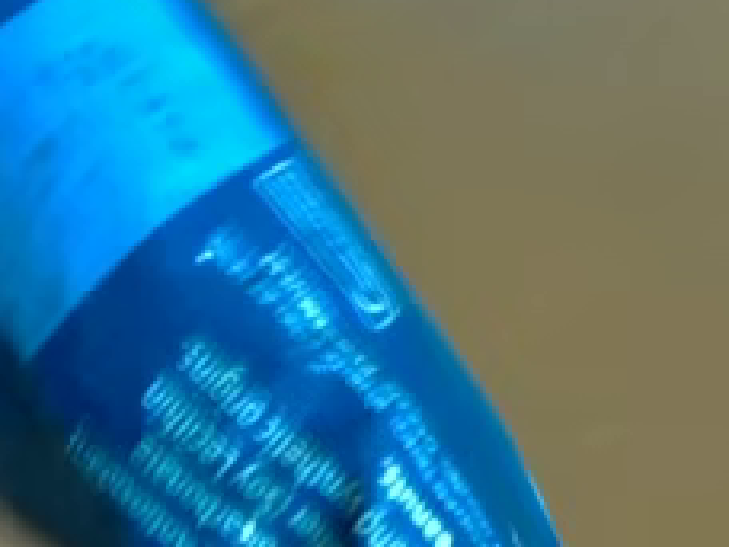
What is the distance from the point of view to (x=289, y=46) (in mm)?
284

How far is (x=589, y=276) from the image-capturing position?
1.010 ft

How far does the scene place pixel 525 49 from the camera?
0.831 feet

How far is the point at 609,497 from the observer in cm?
39.7

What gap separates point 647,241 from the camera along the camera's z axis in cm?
28.8

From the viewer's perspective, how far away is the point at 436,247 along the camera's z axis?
12.80 inches

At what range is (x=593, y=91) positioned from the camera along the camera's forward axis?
0.25m

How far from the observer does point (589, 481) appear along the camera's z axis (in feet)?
1.29
